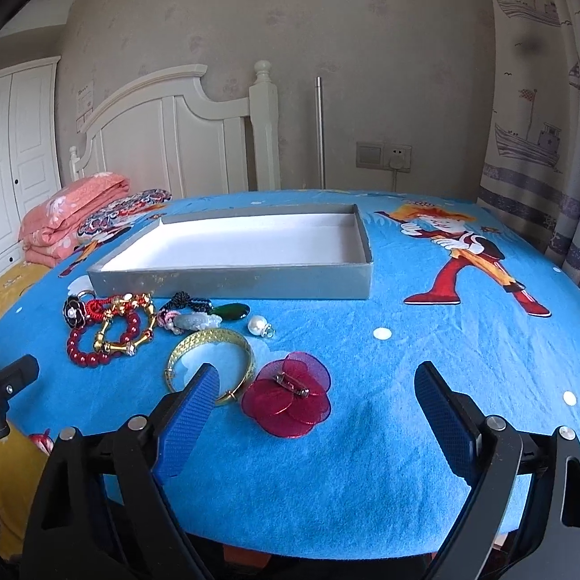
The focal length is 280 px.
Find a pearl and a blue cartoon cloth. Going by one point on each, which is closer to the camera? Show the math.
Pearl: pixel (256, 325), depth ≈ 18.2 cm
Blue cartoon cloth: pixel (471, 357), depth ≈ 15.8 cm
Comparison: 15.8 < 18.2
Closer: blue cartoon cloth
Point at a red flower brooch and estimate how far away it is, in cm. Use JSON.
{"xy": [288, 393], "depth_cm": 12.2}
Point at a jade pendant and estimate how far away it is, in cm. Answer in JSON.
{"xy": [190, 320], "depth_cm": 17.6}
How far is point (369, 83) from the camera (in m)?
0.648
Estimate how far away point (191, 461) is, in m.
0.107
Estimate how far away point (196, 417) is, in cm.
9.0
